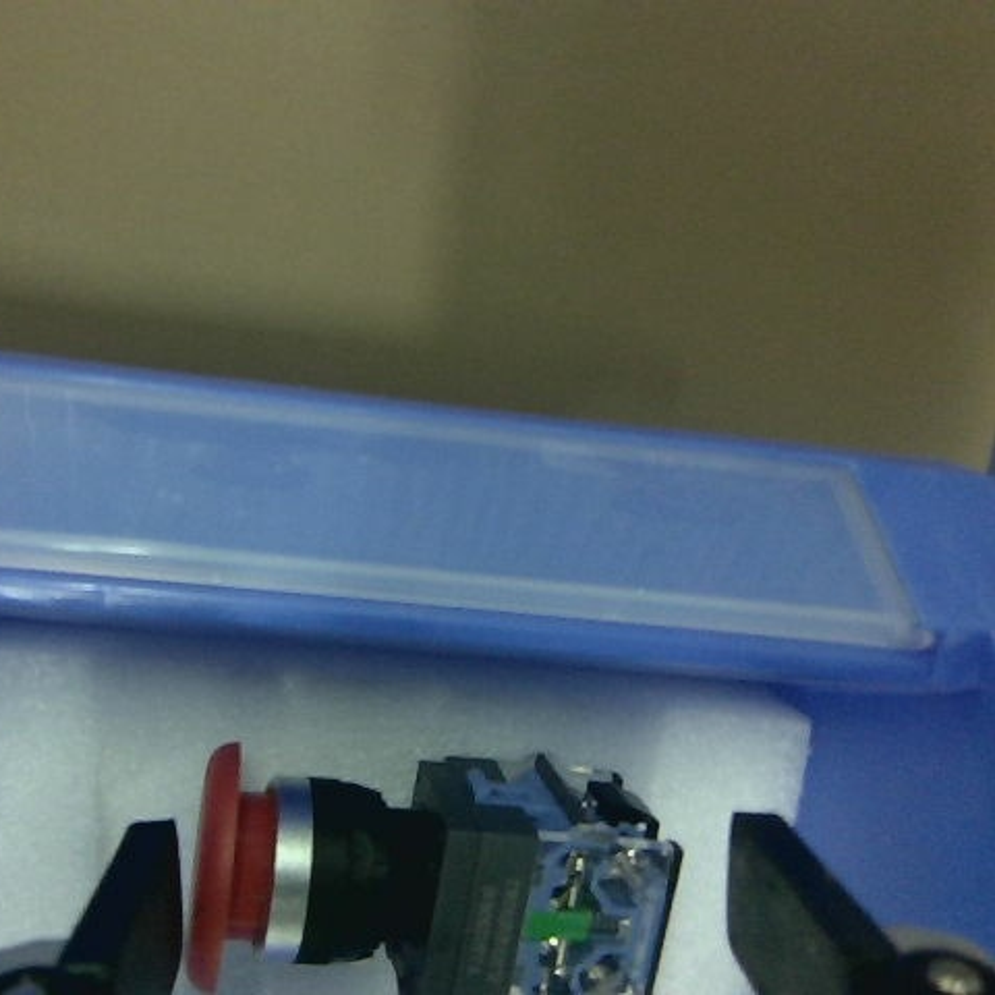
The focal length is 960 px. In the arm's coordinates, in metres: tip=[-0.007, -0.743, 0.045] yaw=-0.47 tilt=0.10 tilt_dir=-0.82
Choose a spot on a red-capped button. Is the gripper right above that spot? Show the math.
Red-capped button: at (409, 892)
Going straight down, the gripper lands at: (447, 845)
Error right in the image ≈ -0.008 m
Error up in the image ≈ -0.004 m
Image right, in the arm's axes = (cos(yaw), sin(yaw)) = (cos(-0.47), sin(-0.47)) = (0.892, -0.453)
Image up, in the arm's axes = (-sin(yaw), cos(yaw)) = (0.453, 0.892)
Move = error right × image right + error up × image up = -0.008 × (0.892, -0.453) + (-0.004) × (0.453, 0.892) = (-0.009, 0.000) m
Goal = tip + move = (-0.007, -0.743) + (-0.009, 0.000) = (-0.016, -0.743) m
Distance to move = √((-0.009)² + 0.000²) = 0.009 m
Lined up (within 0.02 m)? 0.009 < 0.02, so yes
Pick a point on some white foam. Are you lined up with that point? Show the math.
White foam: at (15, 728)
Going straight down, the gripper lands at: (447, 845)
Error right in the image ≈ -0.076 m
Error up in the image ≈ 0.015 m
Image right, in the arm's axes = (cos(yaw), sin(yaw)) = (cos(-0.47), sin(-0.47)) = (0.892, -0.453)
Image up, in the arm's axes = (-sin(yaw), cos(yaw)) = (0.453, 0.892)
Move = error right × image right + error up × image up = -0.076 × (0.892, -0.453) + 0.015 × (0.453, 0.892) = (-0.061, 0.048) m
Goal = tip + move = (-0.007, -0.743) + (-0.061, 0.048) = (-0.068, -0.695) m
Distance to move = √((-0.061)² + 0.048²) = 0.078 m
Lined up (within 0.02 m)? 0.078 ≥ 0.02, so no
